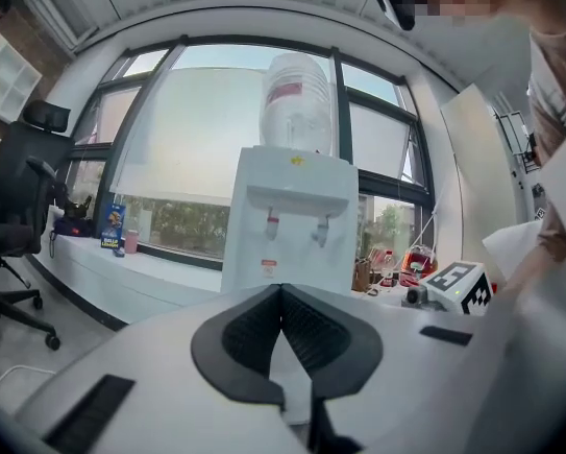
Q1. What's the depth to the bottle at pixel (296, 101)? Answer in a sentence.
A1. From the look of it, the bottle at pixel (296, 101) is 386 mm from the camera.

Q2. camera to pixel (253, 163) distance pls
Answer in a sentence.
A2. Seen from the camera, pixel (253, 163) lies at a depth of 328 mm.

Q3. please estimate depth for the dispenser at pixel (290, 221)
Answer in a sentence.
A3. Seen from the camera, the dispenser at pixel (290, 221) lies at a depth of 369 mm.

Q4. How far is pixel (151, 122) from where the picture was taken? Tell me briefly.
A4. Pixel (151, 122) sits 865 mm from the camera.

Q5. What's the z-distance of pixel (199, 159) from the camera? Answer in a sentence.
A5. Seen from the camera, pixel (199, 159) lies at a depth of 917 mm.

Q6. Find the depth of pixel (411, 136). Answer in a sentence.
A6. In this image, the depth of pixel (411, 136) is roughly 1175 mm.

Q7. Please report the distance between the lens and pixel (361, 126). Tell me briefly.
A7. The picture puts pixel (361, 126) at a depth of 1089 mm.

